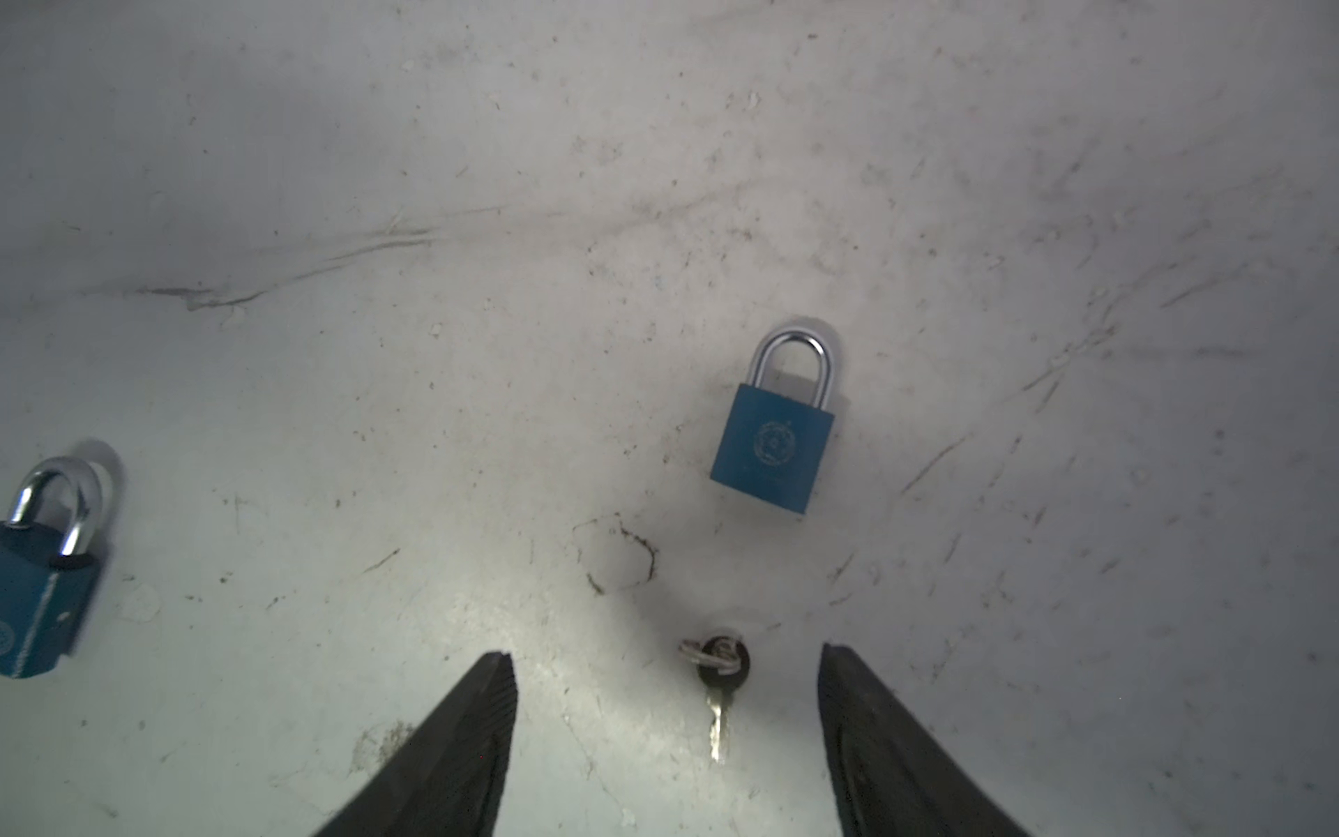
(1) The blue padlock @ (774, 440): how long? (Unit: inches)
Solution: approximately 1.6 inches
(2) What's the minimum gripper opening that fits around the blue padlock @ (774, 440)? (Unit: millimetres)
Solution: approximately 24 millimetres
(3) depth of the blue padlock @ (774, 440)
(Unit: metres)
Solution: approximately 0.114 metres
